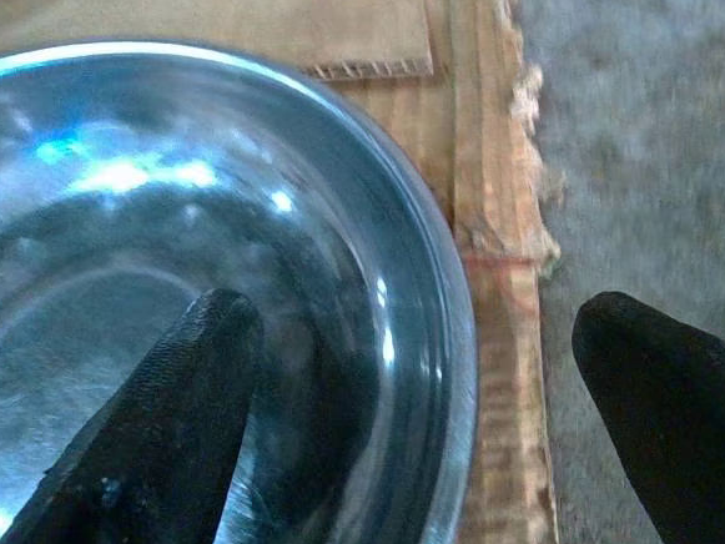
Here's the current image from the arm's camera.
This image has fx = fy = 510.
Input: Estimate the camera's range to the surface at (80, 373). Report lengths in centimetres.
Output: Roughly 12.8 cm from the viewpoint.
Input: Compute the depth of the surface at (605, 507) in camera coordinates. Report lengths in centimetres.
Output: It's 10.7 cm away.
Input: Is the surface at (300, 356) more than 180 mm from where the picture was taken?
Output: No.
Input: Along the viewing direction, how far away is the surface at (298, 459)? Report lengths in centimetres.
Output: Depth: 11.6 cm.
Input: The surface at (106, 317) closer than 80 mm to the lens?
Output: No.
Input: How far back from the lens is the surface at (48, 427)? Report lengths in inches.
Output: I'd estimate 4.7 in.
